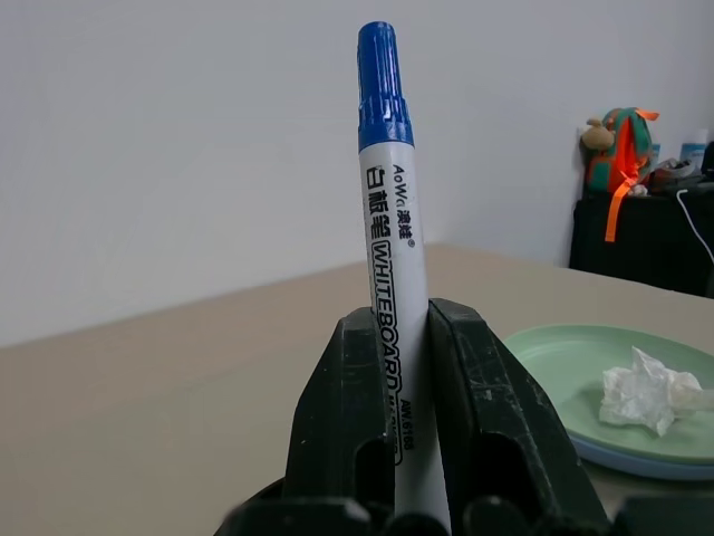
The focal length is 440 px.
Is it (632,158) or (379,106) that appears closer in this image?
(379,106)

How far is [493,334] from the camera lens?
78mm

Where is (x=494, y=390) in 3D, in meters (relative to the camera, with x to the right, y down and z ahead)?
(0.021, 0.018, 0.066)

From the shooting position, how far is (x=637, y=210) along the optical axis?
1.010m

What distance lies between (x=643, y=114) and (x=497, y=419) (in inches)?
47.53

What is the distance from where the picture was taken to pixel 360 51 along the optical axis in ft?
0.353

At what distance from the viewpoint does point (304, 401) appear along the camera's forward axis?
0.068m

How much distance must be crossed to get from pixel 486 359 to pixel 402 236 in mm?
35

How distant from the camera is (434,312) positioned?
0.297 ft

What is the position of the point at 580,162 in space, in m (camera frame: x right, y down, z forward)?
(0.532, -0.256, 1.038)

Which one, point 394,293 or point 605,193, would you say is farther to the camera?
point 605,193

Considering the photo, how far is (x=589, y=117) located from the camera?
101.2 cm

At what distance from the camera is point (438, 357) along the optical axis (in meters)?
0.084

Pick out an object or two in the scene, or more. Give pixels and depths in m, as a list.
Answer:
- crumpled white tissue (646, 391): 0.302 m

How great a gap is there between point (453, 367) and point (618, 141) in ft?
3.792

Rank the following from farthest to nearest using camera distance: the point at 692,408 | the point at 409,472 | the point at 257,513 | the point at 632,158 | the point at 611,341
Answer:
the point at 632,158 > the point at 611,341 > the point at 692,408 > the point at 409,472 > the point at 257,513

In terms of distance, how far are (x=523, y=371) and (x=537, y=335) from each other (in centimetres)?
35.7

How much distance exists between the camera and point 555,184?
101.2 cm
